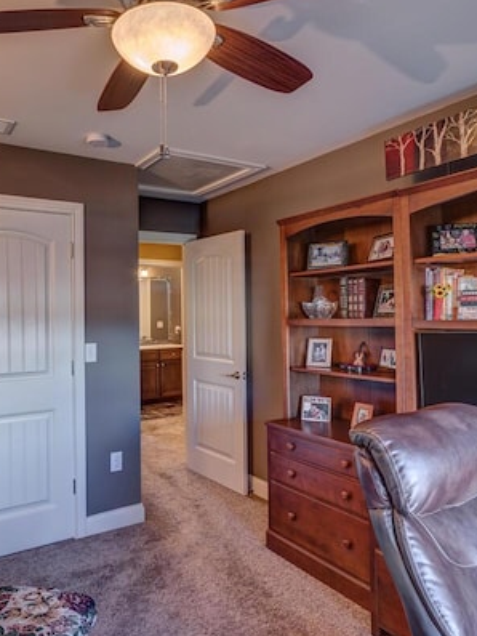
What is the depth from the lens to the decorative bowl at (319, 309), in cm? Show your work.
Edge pixels: (301, 308), (337, 308)
Physical size across the view ≈ 21.8 cm
Size in pixels = 337 − 301 = 36 px
Focal length ≈ 480 px
Depth = focal length × physical size ÷ size in pixels = 480 × 21.8 ÷ 36 = 290.7 cm
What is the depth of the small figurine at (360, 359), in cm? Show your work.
Edge pixels: (362, 341), (362, 374)
Physical size across the view ≈ 19.4 cm
Size in pixels = 374 − 341 = 33 px
Depth = focal length × physical size ÷ size in pixels = 480 × 19.4 ÷ 33 = 282.2 cm
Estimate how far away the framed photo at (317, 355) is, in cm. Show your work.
Edge pixels: (319, 337), (319, 368)
Physical size across the view ≈ 19.6 cm
Size in pixels = 368 − 337 = 31 px
Depth = focal length × physical size ÷ size in pixels = 480 × 19.6 ÷ 31 = 303.5 cm
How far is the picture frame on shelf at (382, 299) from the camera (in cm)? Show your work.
Edge pixels: (384, 284), (384, 317)
Physical size across the view ≈ 17.9 cm
Size in pixels = 317 − 284 = 33 px
Depth = focal length × physical size ÷ size in pixels = 480 × 17.9 ÷ 33 = 260.4 cm
